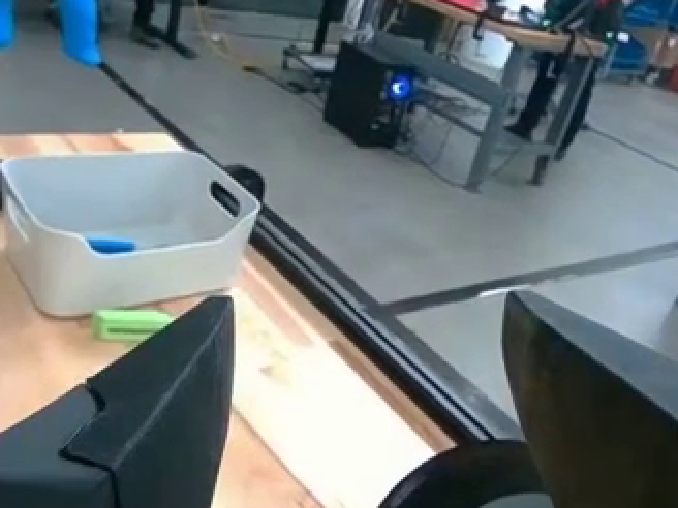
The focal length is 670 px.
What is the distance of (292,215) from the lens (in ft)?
8.897

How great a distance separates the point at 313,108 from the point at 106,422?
4.124 meters

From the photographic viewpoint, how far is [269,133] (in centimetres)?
352.1

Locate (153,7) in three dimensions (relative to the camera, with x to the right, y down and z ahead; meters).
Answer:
(-1.342, -1.790, 4.729)

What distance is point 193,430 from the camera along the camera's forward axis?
81mm

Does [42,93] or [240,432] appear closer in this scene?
[240,432]

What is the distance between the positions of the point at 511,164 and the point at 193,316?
3892 millimetres

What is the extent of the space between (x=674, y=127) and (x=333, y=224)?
3787 mm

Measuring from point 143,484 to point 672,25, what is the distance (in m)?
6.346

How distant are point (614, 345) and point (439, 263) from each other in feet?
8.495

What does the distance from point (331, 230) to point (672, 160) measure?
3.247 meters

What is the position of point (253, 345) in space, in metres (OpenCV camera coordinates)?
(-0.070, 0.074, 0.551)

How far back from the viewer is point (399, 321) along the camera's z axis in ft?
7.289

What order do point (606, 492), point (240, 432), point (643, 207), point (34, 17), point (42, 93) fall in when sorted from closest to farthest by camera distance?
point (606, 492)
point (240, 432)
point (42, 93)
point (643, 207)
point (34, 17)

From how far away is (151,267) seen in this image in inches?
21.23

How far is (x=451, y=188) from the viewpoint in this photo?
3.407 metres

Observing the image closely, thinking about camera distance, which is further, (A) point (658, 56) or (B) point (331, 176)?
(A) point (658, 56)

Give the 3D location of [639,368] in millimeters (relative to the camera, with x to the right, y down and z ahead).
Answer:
(35, 13, 80)

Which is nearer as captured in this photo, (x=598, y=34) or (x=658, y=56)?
(x=598, y=34)

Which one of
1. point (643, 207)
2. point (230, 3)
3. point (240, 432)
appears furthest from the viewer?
point (230, 3)

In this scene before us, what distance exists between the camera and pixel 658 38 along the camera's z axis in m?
5.546

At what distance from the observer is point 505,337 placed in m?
0.111

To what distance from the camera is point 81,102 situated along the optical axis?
3.176m
